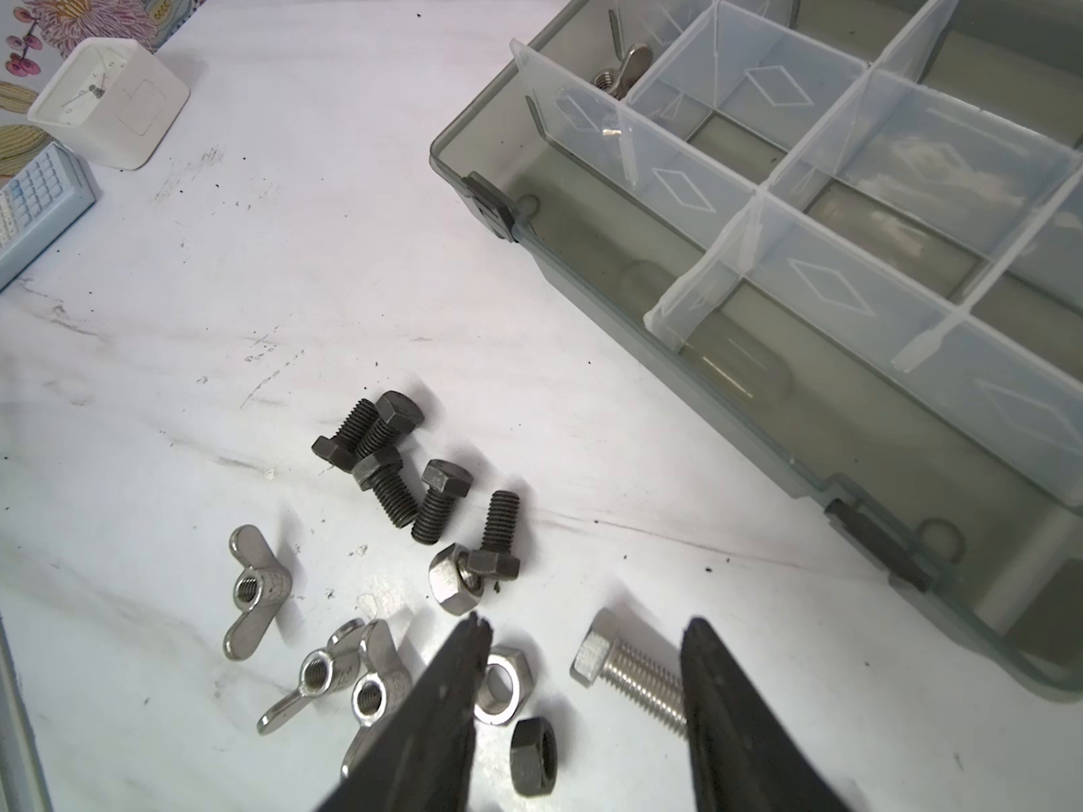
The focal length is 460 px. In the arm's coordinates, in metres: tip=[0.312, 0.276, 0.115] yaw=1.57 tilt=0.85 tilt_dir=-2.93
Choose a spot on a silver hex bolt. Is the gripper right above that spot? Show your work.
Silver hex bolt: at (641, 678)
Spot straight below the gripper: (632, 601)
Gap right in the picture ≈ 0.004 m
Gap up in the picture ≈ -0.023 m
Picture right, in the arm's axes = (cos(yaw), sin(yaw)) = (cos(1.57), sin(1.57)) = (0.001, 1.000)
Picture up, in the arm's axes = (-sin(yaw), cos(yaw)) = (-1.000, 0.001)
Move = gap right × picture right + gap up × picture up = 0.004 × (0.001, 1.000) + (-0.023) × (-1.000, 0.001) = (0.023, 0.004) m
Target = tip + move = (0.312, 0.276) + (0.023, 0.004) = (0.335, 0.280) m
Distance to move = √(0.023² + 0.004²) = 0.023 m
Lined up (within 0.02 m)? 0.023 ≥ 0.02, so no
